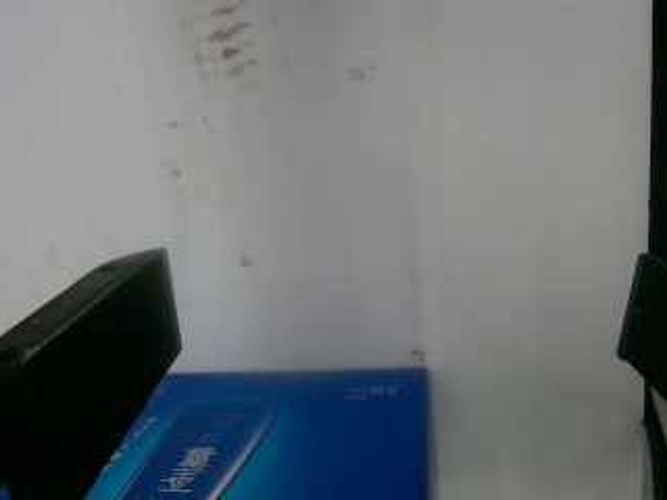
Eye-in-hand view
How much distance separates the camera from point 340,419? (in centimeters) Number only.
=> 26.8
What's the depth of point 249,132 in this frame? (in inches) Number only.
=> 11.6
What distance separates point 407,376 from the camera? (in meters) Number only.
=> 0.305
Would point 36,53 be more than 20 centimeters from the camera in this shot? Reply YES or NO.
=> YES.
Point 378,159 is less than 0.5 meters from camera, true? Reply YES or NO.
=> YES.
